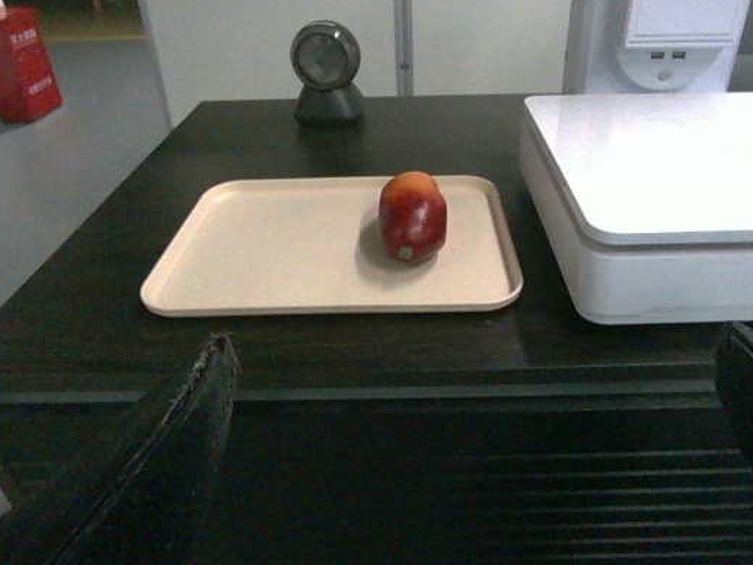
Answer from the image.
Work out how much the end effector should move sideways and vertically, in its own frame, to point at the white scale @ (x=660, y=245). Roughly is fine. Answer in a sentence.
Go 15 cm to the right and 14 cm down.
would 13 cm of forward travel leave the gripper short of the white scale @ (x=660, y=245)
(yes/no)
Yes.
